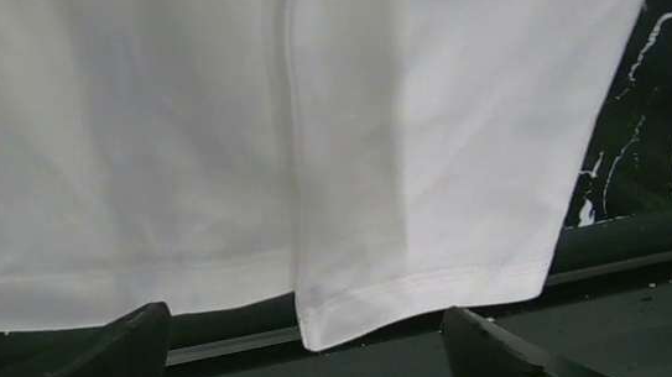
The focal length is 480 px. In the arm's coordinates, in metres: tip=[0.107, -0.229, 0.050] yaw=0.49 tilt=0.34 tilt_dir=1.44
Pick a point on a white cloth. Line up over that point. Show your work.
White cloth: at (193, 132)
Spot straight below the gripper: (296, 285)
Error right in the image ≈ -0.028 m
Error up in the image ≈ 0.051 m
Image right, in the arm's axes = (cos(yaw), sin(yaw)) = (cos(0.49), sin(0.49)) = (0.882, 0.471)
Image up, in the arm's axes = (-sin(yaw), cos(yaw)) = (-0.471, 0.882)
Move = error right * image right + error up * image up = -0.028 * (0.882, 0.471) + 0.051 * (-0.471, 0.882) = (-0.049, 0.032) m
Goal = tip + move = (0.107, -0.229) + (-0.049, 0.032) = (0.058, -0.197) m
Length of the move = sqrt((-0.049)^2 + 0.032^2) = 0.059 m
Lined up to begin with (within 0.02 m)? 0.059 >= 0.02, so no
